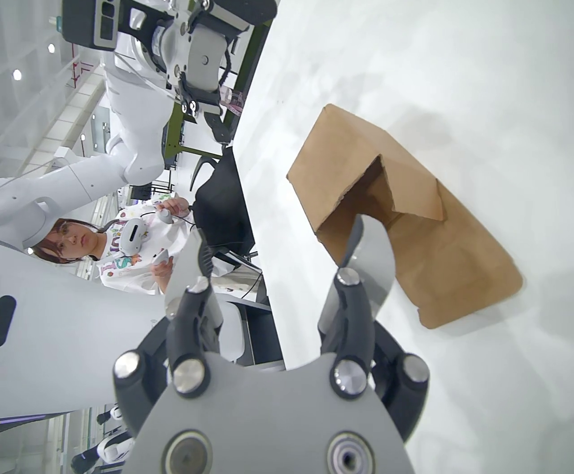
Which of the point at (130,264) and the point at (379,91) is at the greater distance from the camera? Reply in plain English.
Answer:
My answer is the point at (130,264).
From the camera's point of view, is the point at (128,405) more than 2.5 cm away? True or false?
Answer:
true
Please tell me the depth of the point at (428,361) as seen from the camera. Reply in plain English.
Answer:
The depth is 17 cm.
